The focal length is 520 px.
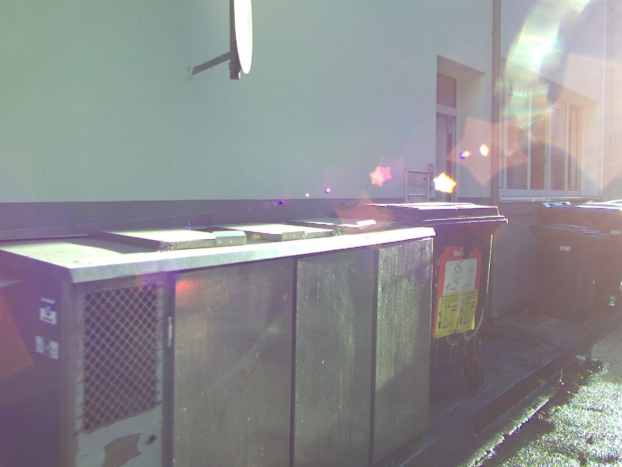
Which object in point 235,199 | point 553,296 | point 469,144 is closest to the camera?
point 235,199

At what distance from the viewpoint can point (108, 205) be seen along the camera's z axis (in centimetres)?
253

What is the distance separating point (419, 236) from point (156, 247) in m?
1.47

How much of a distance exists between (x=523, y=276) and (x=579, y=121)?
14.7ft

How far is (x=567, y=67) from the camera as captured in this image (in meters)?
8.34

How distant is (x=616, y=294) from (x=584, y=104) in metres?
4.34

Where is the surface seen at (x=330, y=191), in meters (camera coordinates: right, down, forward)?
(0.14, -0.30, 4.02)

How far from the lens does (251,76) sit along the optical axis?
3.29m

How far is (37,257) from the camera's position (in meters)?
2.17

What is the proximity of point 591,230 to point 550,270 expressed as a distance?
677 millimetres

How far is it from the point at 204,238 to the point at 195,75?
100 cm

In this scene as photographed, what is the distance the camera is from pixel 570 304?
6.64 m

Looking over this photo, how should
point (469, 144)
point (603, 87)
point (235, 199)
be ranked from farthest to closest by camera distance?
point (603, 87) > point (469, 144) > point (235, 199)

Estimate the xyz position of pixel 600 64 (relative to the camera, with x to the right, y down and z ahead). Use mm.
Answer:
(4866, -2797, 9757)

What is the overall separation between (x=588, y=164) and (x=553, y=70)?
9.97 feet

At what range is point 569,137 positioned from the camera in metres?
9.49

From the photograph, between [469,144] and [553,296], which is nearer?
[469,144]

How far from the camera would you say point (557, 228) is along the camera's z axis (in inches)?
263

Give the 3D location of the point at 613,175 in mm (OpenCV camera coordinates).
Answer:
(5452, -1039, 10586)

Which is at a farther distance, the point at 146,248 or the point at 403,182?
the point at 403,182

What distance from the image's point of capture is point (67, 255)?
2.27m

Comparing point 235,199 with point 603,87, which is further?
point 603,87

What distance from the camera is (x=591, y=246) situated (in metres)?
6.50
